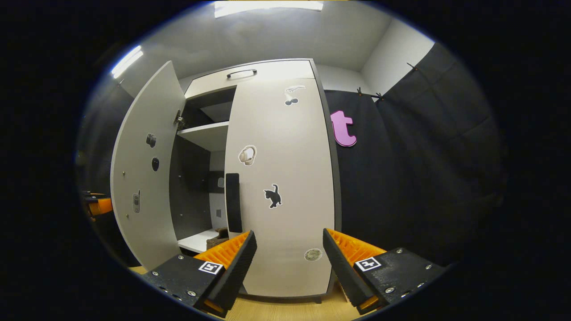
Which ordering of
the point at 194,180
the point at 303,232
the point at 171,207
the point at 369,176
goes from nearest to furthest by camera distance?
the point at 303,232 → the point at 171,207 → the point at 194,180 → the point at 369,176

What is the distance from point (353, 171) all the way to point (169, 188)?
0.860 metres

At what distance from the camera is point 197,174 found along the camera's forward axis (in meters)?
0.525

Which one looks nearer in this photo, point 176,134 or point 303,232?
point 303,232

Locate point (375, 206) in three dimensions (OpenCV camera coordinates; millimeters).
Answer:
(516, 276, 672)

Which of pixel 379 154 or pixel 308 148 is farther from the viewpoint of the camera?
pixel 379 154

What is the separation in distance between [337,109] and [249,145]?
77.2cm

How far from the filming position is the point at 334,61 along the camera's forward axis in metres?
1.452

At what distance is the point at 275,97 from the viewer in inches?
13.99

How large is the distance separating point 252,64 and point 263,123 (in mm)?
350

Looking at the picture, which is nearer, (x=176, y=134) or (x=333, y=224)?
(x=333, y=224)

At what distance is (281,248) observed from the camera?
0.268 metres

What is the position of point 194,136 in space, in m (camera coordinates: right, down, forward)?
(-0.339, -0.115, 0.436)

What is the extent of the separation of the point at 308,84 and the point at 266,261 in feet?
1.815

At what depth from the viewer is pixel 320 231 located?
27.3cm

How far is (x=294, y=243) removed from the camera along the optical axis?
26.9 centimetres

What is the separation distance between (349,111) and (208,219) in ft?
3.657

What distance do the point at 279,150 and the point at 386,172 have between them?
74.1 centimetres

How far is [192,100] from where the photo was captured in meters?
0.411

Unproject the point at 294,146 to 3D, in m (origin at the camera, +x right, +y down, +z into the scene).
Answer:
(0.017, -0.044, 0.317)

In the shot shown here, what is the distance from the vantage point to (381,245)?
0.588 metres

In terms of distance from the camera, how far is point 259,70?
15.80 inches

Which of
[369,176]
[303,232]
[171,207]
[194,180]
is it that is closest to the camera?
[303,232]
